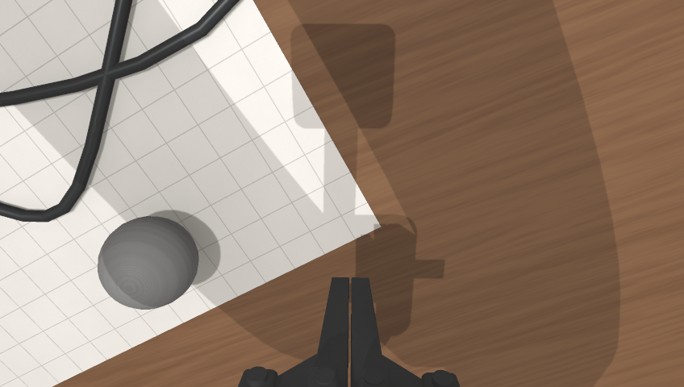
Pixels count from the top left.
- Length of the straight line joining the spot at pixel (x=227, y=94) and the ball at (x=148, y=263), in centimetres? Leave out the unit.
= 8.1
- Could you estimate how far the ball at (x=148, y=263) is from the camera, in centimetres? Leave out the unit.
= 17.7
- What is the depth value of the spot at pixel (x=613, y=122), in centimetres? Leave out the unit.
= 19.6
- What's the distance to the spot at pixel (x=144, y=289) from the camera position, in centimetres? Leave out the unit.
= 17.7
